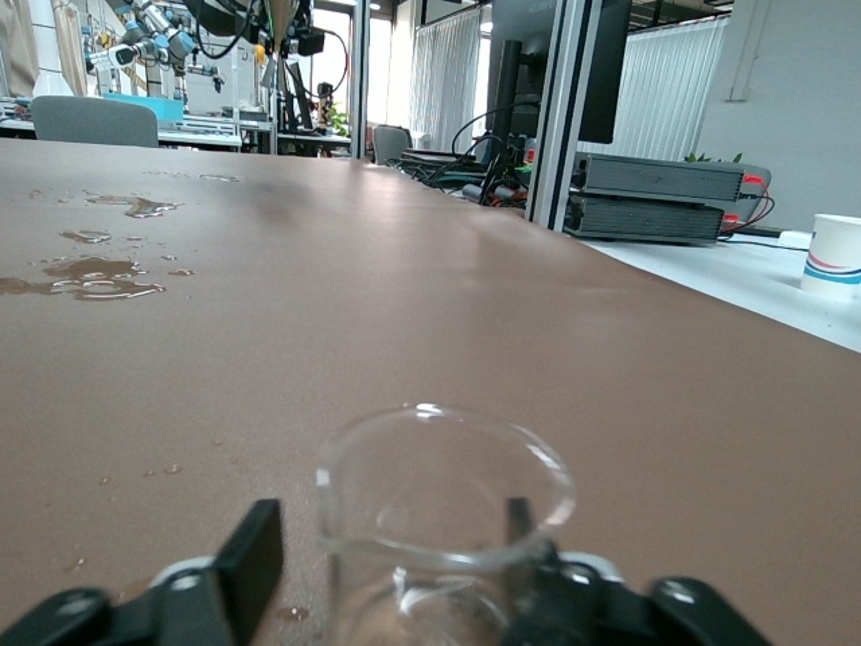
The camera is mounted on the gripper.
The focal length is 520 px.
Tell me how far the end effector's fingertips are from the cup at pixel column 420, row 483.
The cup at pixel column 420, row 483 is 0.9 in away.

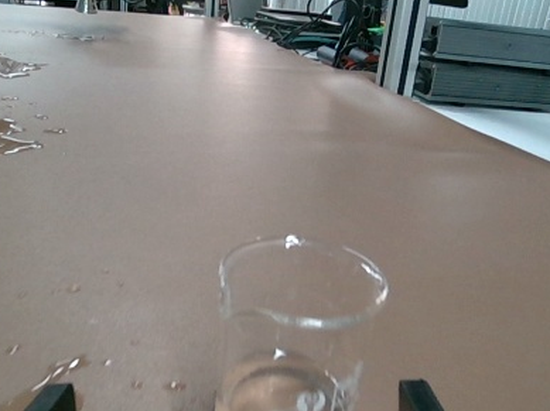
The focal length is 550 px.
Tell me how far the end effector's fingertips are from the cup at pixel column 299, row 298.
The cup at pixel column 299, row 298 is 4.1 in away.

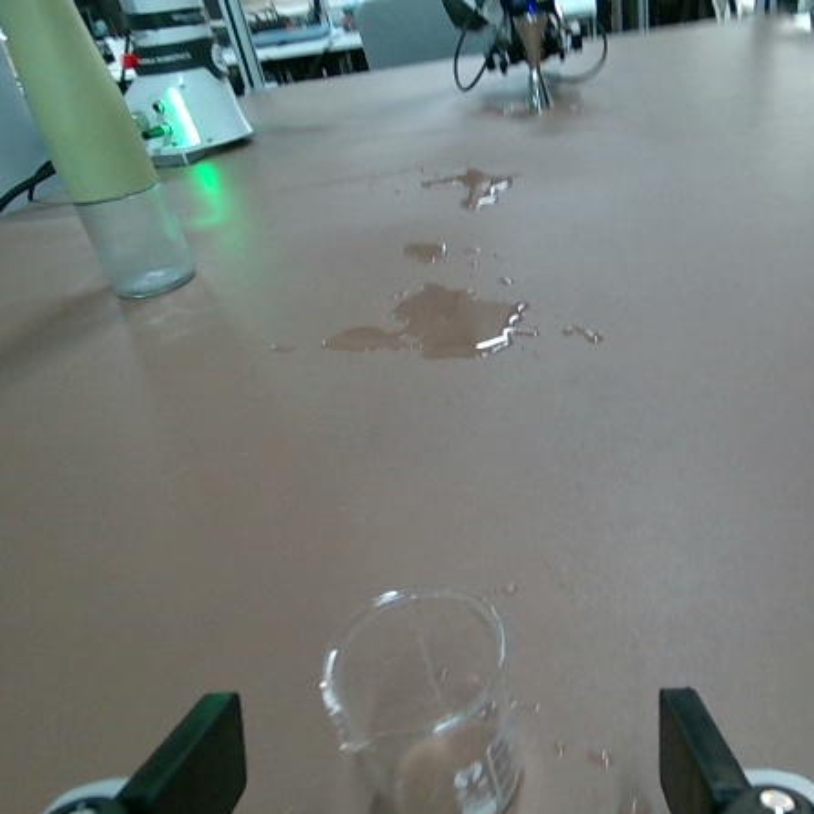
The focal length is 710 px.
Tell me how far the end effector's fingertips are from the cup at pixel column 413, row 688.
The cup at pixel column 413, row 688 is 3.8 in away.

